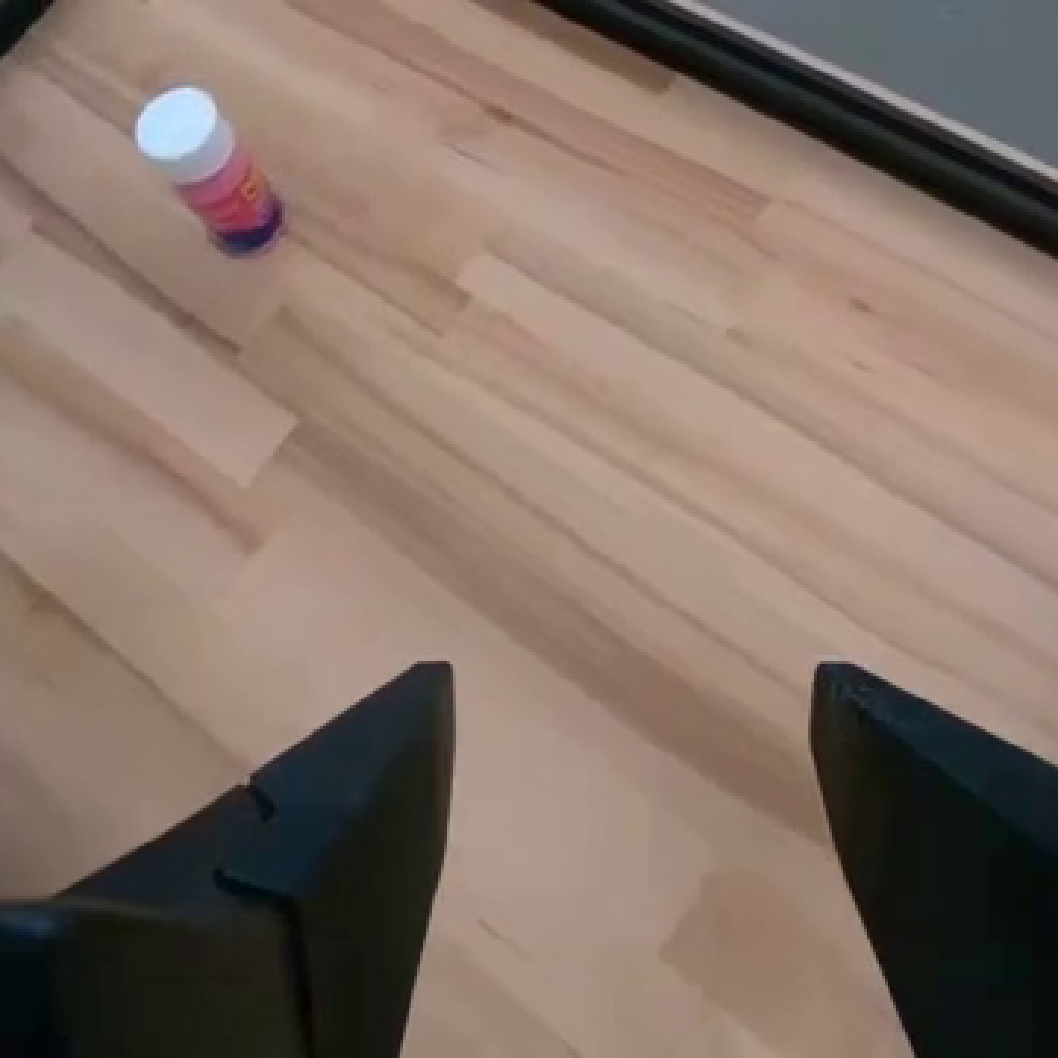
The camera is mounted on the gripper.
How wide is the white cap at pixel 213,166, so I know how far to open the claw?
4.1 centimeters
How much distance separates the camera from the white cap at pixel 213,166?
42.7 centimeters
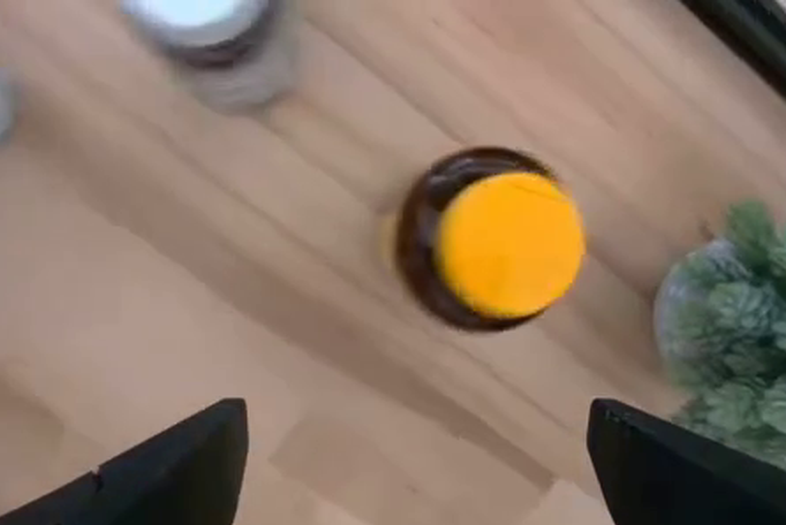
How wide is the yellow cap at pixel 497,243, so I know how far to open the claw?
4.9 centimeters
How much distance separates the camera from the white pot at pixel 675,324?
26.4 centimeters
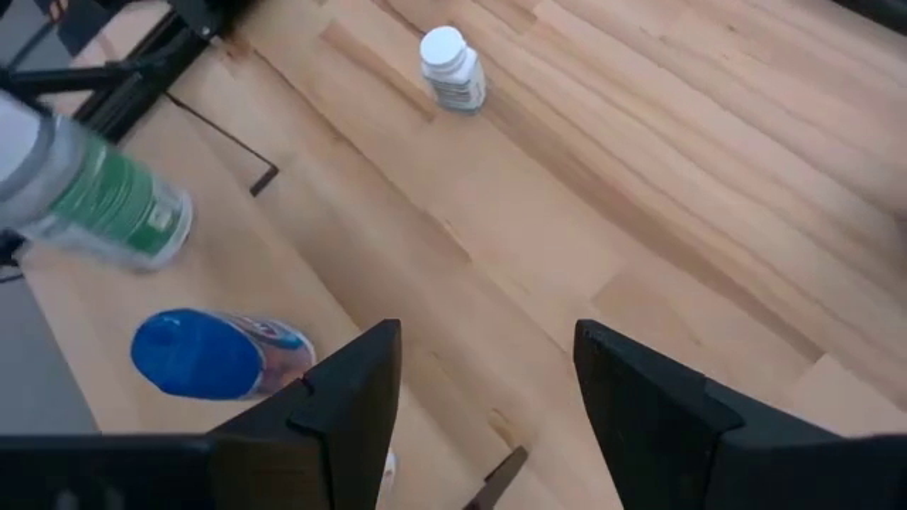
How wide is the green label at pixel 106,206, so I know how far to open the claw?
6.2 centimeters
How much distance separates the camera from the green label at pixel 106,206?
25.2 centimeters
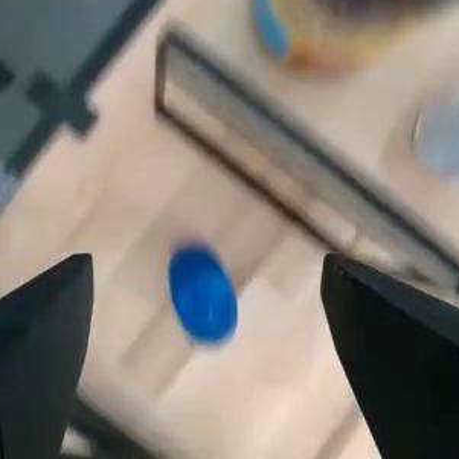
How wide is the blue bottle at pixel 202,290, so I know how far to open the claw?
3.9 centimeters
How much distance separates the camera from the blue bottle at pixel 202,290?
30.9 centimeters
